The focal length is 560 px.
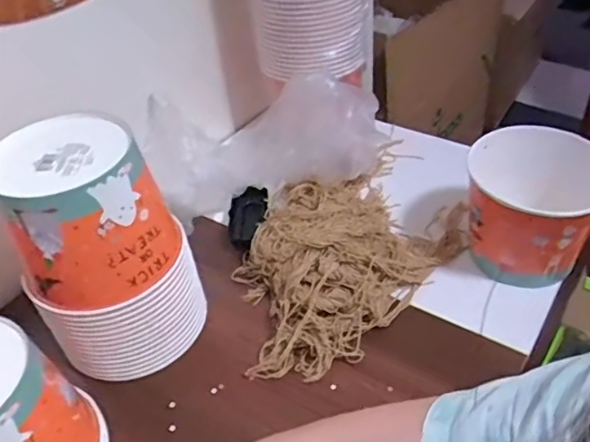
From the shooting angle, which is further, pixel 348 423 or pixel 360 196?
pixel 360 196

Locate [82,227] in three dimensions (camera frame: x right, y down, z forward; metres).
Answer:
(-0.185, 0.005, 0.500)

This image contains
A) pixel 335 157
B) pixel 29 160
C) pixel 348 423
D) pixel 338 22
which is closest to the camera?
pixel 348 423

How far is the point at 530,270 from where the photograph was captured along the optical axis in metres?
0.660

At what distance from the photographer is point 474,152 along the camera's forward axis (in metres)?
0.656

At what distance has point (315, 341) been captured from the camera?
2.020ft

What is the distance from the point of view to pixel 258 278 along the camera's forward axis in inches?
27.93

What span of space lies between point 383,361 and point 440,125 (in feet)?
4.953

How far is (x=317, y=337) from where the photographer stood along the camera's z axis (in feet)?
2.026

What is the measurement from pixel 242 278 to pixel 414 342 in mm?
234

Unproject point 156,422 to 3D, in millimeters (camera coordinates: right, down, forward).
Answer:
(-142, 207, 581)

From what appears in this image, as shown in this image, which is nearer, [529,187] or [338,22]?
[529,187]

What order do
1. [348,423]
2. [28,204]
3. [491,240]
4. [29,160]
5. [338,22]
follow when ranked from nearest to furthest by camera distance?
[348,423], [28,204], [29,160], [491,240], [338,22]

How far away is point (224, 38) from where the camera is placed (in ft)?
2.837

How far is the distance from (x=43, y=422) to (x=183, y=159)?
388 millimetres

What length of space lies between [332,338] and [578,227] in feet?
0.995

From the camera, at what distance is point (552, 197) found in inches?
24.25

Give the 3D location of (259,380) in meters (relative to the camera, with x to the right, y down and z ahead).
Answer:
(-0.039, 0.173, 0.609)

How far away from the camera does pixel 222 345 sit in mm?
654

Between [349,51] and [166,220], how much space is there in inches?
17.78

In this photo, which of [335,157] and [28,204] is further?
[335,157]

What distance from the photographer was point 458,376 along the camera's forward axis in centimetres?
59.2

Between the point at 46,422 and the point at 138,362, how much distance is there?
14.4 centimetres
